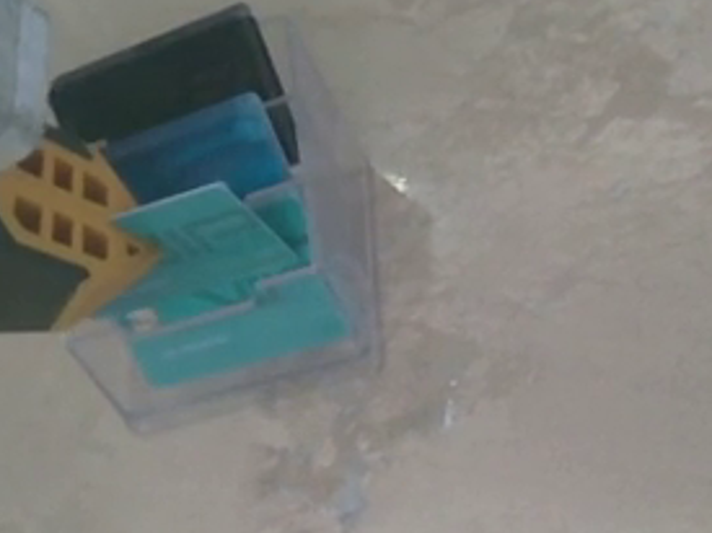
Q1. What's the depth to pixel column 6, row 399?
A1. The camera is 17.1 inches from pixel column 6, row 399.

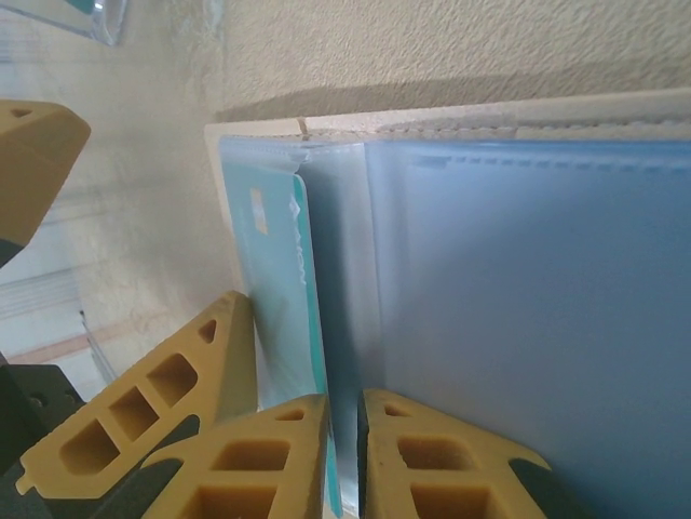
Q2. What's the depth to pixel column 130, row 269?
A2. The camera is 11.3 inches from pixel column 130, row 269.

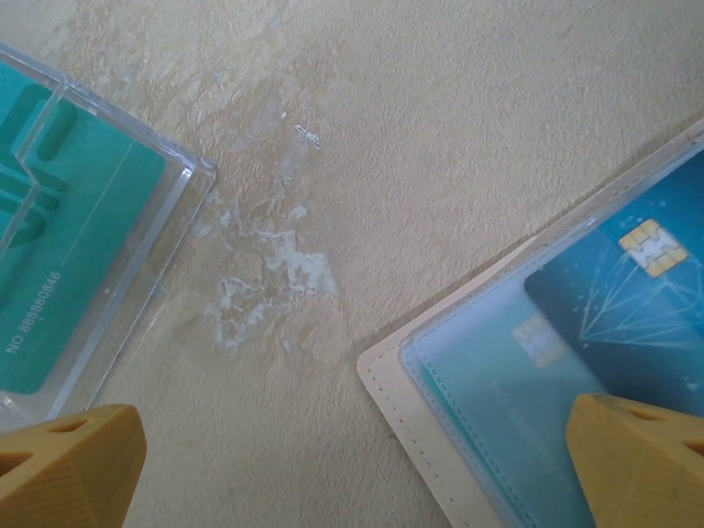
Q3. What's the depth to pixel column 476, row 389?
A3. The camera is 4.1 inches from pixel column 476, row 389.

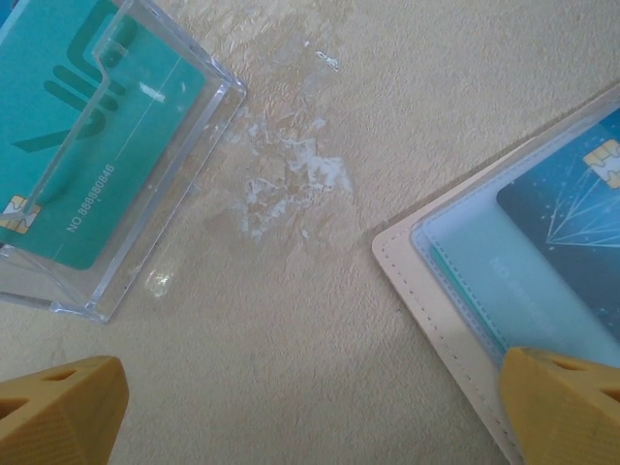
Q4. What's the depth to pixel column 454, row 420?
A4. The camera is 4.1 inches from pixel column 454, row 420.

